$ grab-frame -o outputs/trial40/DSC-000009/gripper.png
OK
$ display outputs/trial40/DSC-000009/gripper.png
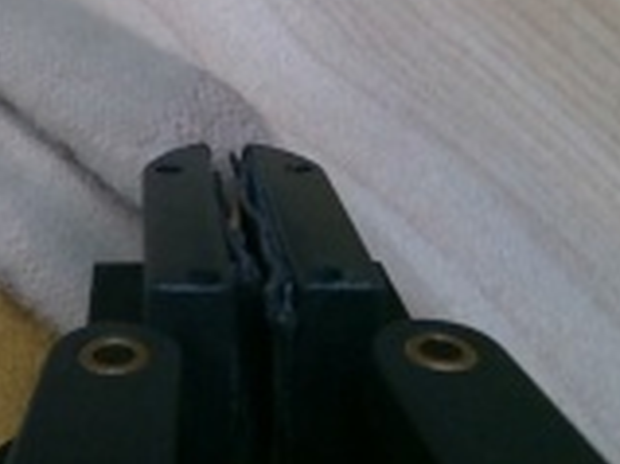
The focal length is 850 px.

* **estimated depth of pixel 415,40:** 5 inches
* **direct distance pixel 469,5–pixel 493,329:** 2 inches
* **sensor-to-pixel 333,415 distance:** 3 inches
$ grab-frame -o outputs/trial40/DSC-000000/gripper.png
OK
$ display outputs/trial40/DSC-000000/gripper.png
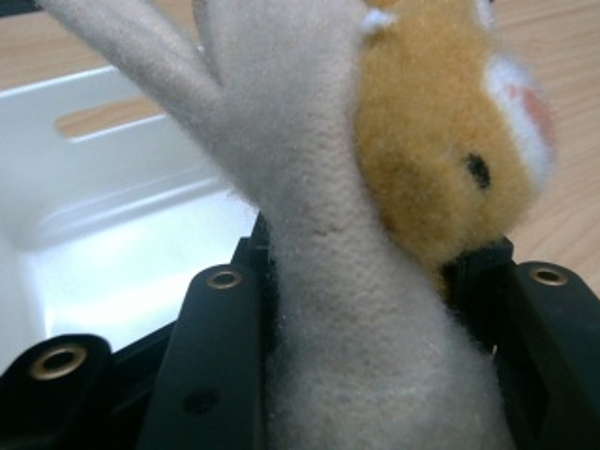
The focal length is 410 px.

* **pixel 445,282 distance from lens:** 3 inches
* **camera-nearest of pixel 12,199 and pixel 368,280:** pixel 368,280
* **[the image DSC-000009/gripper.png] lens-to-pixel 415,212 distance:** 5 inches
